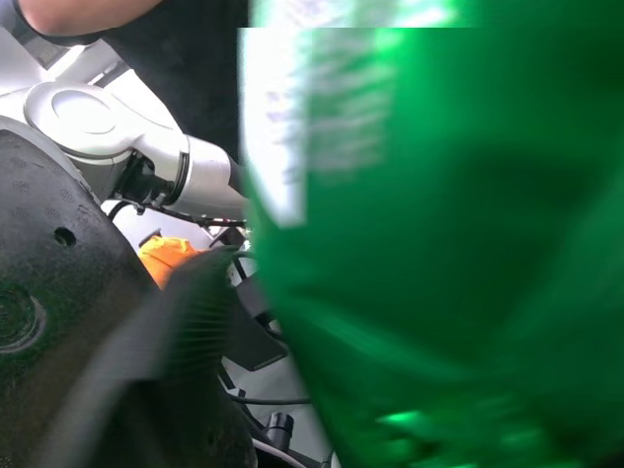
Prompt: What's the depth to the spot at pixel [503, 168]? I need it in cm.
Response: 8.8 centimetres.

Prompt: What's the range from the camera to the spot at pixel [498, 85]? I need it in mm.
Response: 89 millimetres.

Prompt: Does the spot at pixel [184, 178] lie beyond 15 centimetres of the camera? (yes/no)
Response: Yes.

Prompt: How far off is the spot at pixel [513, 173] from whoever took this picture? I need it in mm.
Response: 88 millimetres.

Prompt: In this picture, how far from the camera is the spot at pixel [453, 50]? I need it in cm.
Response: 9.2 centimetres.

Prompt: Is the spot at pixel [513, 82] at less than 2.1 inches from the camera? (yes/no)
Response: No.

